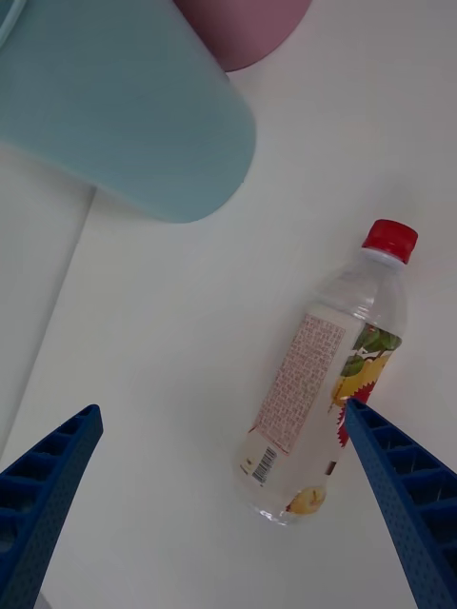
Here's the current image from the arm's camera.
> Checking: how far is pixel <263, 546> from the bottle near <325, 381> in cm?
around 16 cm
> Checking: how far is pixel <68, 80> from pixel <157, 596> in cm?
around 42 cm
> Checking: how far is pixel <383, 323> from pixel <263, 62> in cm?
around 30 cm
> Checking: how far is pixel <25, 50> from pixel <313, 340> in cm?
around 22 cm
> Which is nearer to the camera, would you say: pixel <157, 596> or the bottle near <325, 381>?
the bottle near <325, 381>
